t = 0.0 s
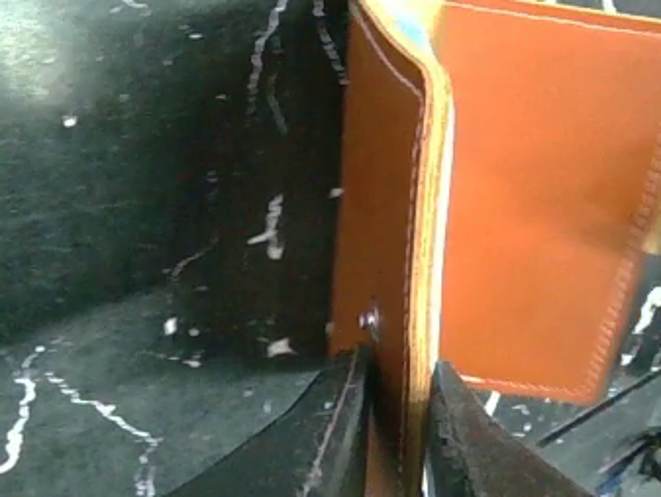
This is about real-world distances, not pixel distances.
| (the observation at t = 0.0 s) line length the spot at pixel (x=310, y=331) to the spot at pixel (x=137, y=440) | 5.1 cm |
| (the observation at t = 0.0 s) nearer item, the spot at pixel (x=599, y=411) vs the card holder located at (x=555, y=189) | The card holder located at (x=555, y=189) |
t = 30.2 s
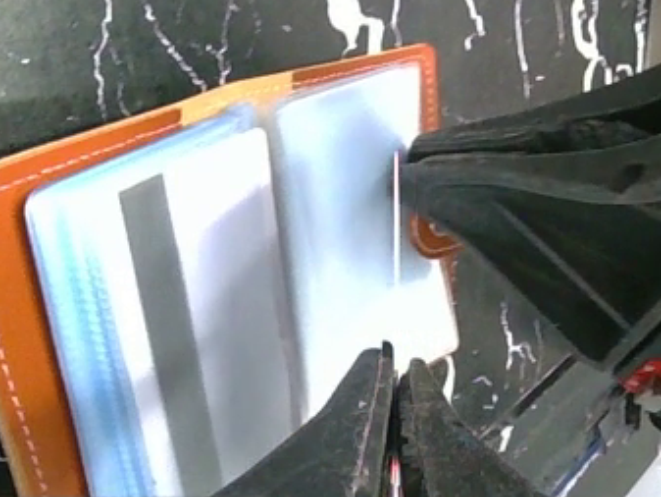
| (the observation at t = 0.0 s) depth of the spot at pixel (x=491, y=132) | 18.1 cm |
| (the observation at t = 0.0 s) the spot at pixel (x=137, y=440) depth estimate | 18.3 cm |
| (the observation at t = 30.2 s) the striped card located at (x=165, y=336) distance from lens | 15.6 cm |
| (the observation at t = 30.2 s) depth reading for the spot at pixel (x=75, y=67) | 15.8 cm |
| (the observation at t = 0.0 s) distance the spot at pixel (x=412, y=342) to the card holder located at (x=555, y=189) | 8.2 cm |
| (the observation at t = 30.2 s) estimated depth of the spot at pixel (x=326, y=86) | 19.8 cm |
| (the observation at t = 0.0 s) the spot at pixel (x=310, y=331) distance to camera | 20.4 cm |
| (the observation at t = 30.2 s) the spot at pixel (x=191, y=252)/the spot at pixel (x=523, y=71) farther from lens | The spot at pixel (x=523, y=71) |
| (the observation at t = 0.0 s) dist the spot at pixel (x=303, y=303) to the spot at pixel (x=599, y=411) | 21.6 cm |
